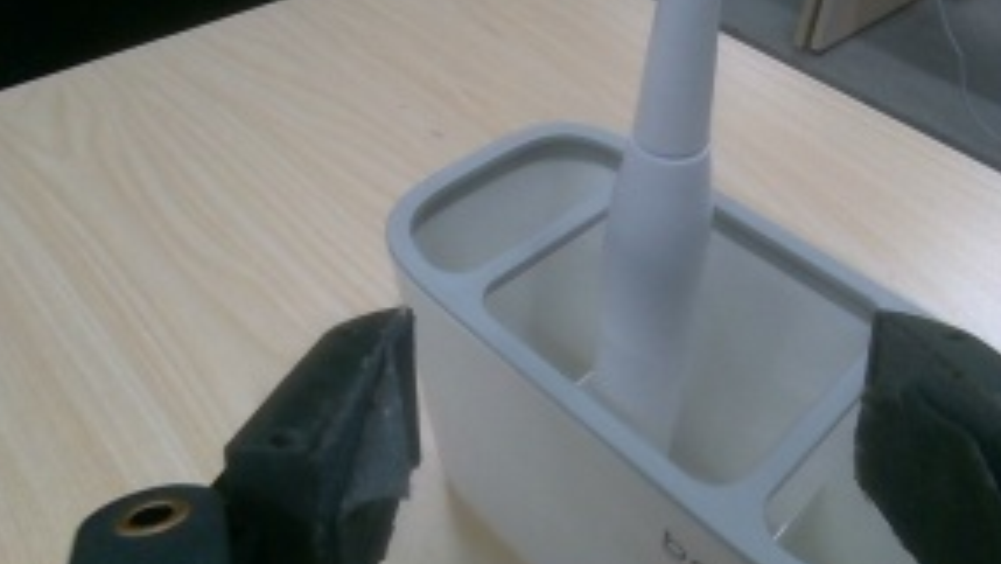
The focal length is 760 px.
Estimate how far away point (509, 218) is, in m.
0.22
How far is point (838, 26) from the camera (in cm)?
157.0
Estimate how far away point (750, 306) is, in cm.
20.4
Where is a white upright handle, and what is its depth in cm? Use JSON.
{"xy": [666, 218], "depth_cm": 15.4}
